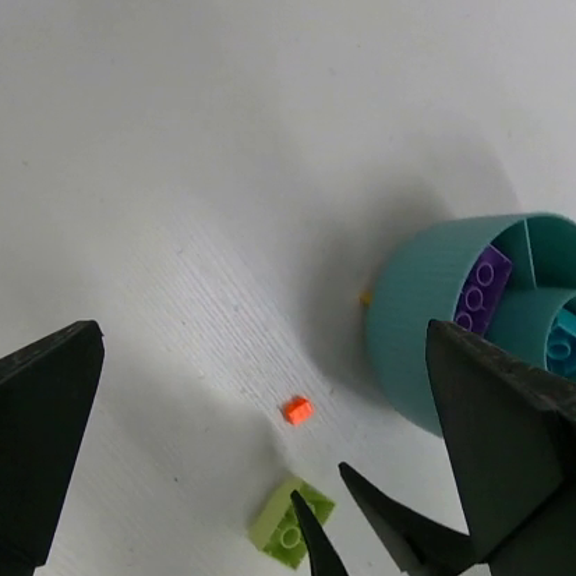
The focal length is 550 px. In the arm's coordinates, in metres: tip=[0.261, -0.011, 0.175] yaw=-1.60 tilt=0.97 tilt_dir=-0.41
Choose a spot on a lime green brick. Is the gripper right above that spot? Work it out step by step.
Lime green brick: pixel (275, 533)
Spot straight below the gripper: (126, 298)
Gap right in the image ~ 0.083 m
Gap up in the image ~ -0.143 m
Image right, in the arm's axes = (cos(yaw), sin(yaw)) = (cos(-1.60), sin(-1.60)) = (-0.029, -1.000)
Image up, in the arm's axes = (-sin(yaw), cos(yaw)) = (1.000, -0.029)
Move = gap right * image right + gap up * image up = 0.083 * (-0.029, -1.000) + (-0.143) * (1.000, -0.029) = (-0.145, -0.079) m
Goal = tip + move = (0.261, -0.011) + (-0.145, -0.079) = (0.116, -0.090) m
Distance to move = sqrt((-0.145)**2 + (-0.079)**2) = 0.165 m
Lined up (within 0.02 m)? 0.165 >= 0.02, so no
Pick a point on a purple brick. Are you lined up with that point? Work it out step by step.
Purple brick: pixel (490, 275)
Spot straight below the gripper: (126, 298)
Gap right in the image ~ 0.187 m
Gap up in the image ~ 0.011 m
Image right, in the arm's axes = (cos(yaw), sin(yaw)) = (cos(-1.60), sin(-1.60)) = (-0.029, -1.000)
Image up, in the arm's axes = (-sin(yaw), cos(yaw)) = (1.000, -0.029)
Move = gap right * image right + gap up * image up = 0.187 * (-0.029, -1.000) + 0.011 * (1.000, -0.029) = (0.006, -0.187) m
Goal = tip + move = (0.261, -0.011) + (0.006, -0.187) = (0.267, -0.198) m
Distance to move = sqrt(0.006**2 + (-0.187)**2) = 0.187 m
Lined up (within 0.02 m)? 0.187 >= 0.02, so no
